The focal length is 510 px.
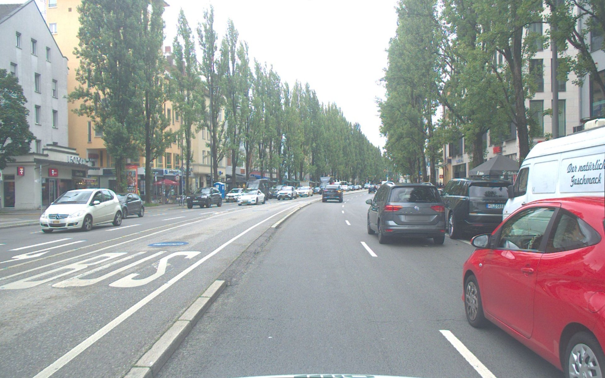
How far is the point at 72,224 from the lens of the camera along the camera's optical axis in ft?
64.7

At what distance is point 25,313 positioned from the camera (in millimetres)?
5798

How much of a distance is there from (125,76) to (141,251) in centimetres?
3744

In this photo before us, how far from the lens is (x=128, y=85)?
45585mm

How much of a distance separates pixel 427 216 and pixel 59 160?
46.7m

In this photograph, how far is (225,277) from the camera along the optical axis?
799cm

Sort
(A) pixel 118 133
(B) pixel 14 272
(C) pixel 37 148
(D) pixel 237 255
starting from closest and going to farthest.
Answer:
(B) pixel 14 272, (D) pixel 237 255, (A) pixel 118 133, (C) pixel 37 148

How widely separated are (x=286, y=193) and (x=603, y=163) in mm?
55256

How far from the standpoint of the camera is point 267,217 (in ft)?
75.6

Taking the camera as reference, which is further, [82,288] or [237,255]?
[237,255]

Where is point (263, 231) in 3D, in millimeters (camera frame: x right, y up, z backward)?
(-1370, -1351, -16031)

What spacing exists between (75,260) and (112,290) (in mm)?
3761

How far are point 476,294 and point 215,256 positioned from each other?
6.00 m

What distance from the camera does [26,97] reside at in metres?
50.5

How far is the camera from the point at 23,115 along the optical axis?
134ft

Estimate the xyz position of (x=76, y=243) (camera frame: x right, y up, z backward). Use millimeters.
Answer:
(-6815, -1621, -15002)

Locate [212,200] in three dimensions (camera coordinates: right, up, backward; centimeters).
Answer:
(-829, -122, -4443)

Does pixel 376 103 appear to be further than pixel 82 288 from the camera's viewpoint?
Yes

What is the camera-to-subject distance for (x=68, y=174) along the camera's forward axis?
52.8 m

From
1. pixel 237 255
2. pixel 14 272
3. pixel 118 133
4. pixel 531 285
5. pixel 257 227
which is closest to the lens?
pixel 531 285

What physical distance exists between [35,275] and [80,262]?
1419 millimetres

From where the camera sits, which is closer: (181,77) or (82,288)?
(82,288)

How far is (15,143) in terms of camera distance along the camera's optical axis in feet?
136
